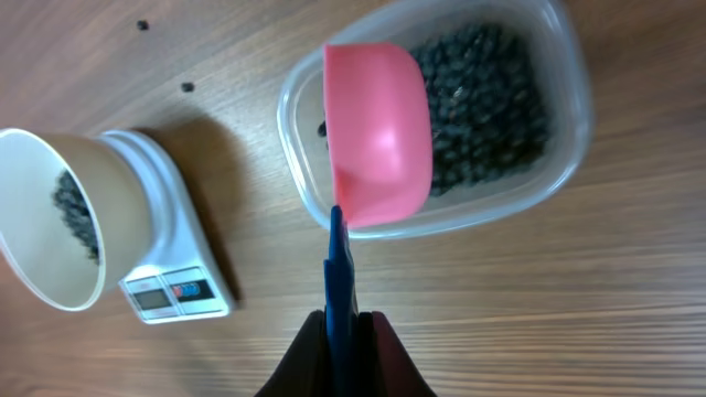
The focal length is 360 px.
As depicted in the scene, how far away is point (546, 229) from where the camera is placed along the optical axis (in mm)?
243

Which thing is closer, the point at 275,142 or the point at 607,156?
the point at 607,156

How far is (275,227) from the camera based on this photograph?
0.34m

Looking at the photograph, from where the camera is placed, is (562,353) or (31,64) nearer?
(562,353)

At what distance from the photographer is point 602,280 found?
23.7cm

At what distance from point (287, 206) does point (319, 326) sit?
25.2 cm

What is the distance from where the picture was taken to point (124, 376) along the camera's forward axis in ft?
1.74

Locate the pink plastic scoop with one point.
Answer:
(376, 131)

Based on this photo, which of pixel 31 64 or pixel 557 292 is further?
pixel 31 64

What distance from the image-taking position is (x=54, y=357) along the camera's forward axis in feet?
2.00

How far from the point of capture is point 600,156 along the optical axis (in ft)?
0.72

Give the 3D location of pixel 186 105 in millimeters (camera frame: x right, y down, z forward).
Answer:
(-157, -89, 344)

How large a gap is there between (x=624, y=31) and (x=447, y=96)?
103 millimetres

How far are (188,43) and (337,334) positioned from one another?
335 mm

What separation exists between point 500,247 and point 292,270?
0.19 m

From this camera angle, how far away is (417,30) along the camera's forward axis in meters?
0.19

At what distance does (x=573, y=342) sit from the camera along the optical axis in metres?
0.26

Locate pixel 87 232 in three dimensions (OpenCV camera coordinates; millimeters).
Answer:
(-270, 35, 366)
